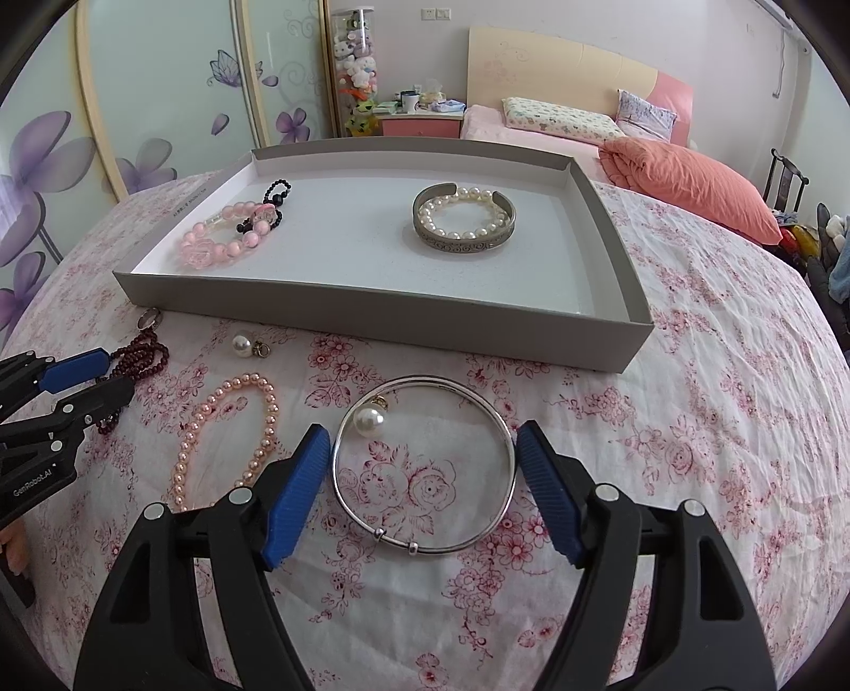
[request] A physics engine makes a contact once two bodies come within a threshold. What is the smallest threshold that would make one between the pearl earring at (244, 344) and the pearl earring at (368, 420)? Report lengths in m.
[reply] 0.059 meters
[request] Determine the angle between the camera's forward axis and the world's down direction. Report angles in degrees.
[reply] 37 degrees
